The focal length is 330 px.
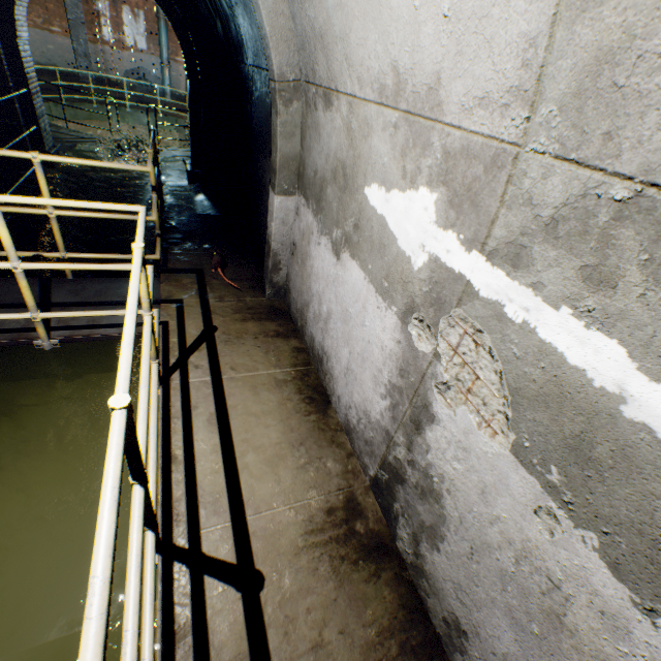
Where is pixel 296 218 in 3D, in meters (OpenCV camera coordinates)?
(-0.36, -1.19, 3.50)

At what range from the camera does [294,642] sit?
5.54 ft

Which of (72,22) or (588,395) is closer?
(588,395)

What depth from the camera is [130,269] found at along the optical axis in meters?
2.77

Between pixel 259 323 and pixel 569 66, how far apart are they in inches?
127

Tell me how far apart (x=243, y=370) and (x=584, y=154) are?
9.17ft

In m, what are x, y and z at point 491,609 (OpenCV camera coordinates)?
(0.72, 1.25, 1.48)

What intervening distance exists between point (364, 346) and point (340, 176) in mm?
1275

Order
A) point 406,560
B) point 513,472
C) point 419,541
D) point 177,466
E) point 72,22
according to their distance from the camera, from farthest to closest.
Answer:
1. point 72,22
2. point 177,466
3. point 406,560
4. point 419,541
5. point 513,472

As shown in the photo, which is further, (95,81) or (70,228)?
(95,81)

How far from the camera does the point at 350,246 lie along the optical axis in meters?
2.43

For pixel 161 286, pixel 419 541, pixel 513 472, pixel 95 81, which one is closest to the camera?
pixel 513 472

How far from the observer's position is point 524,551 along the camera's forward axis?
1.30 m

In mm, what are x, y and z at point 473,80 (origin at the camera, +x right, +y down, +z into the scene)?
(516, -903, 1191)

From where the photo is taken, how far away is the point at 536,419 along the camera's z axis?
120 cm

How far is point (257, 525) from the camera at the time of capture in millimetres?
2082

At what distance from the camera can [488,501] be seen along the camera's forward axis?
57.0 inches

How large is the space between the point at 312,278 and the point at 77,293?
2508mm

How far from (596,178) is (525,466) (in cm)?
101

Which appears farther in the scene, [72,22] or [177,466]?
[72,22]

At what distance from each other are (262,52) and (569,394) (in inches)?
178

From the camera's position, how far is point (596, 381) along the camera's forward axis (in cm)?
100

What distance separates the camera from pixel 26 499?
9.11 ft
